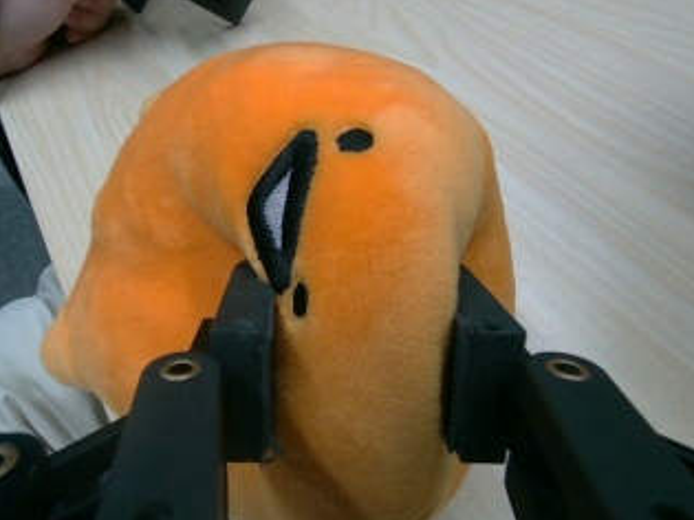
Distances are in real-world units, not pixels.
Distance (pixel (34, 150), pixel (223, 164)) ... 25 centimetres.
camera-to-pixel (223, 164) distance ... 9 centimetres.
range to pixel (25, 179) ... 25 centimetres.
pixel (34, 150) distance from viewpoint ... 27 centimetres.
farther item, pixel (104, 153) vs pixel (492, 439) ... Pixel (104, 153).
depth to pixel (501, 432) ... 8 centimetres.
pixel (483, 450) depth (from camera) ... 8 centimetres.
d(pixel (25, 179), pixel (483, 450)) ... 28 centimetres.
